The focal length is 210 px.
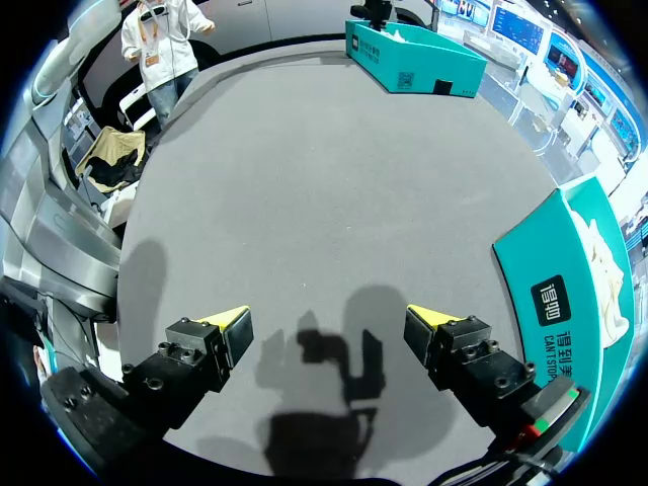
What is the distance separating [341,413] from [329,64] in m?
0.798

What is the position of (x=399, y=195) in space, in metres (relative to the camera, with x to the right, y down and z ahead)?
(0.098, -0.052, 0.283)

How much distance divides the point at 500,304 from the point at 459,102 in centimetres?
49.6

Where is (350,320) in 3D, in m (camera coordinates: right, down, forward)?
(0.024, 0.093, 0.216)

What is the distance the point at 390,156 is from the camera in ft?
1.042

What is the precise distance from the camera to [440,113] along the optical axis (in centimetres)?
37.9

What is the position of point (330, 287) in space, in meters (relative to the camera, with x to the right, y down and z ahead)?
(0.002, 0.060, 0.234)

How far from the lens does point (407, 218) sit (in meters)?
0.267

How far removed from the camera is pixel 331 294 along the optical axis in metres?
0.230

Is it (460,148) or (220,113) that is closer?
(460,148)

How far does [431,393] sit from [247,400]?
0.208 m

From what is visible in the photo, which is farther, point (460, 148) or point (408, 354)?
point (460, 148)

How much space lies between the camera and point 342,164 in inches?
12.29

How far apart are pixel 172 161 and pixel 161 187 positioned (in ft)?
0.236

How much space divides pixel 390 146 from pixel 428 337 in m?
0.318

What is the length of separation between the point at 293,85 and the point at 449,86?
16.04 inches

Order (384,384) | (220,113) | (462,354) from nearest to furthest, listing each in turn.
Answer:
(462,354), (384,384), (220,113)

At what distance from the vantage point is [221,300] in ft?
0.754

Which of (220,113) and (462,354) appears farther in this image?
(220,113)

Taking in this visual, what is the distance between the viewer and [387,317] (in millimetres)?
215

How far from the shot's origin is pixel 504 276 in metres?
0.219

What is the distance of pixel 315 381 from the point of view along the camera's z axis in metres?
0.188

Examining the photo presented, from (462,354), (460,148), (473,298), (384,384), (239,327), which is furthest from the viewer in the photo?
(460,148)
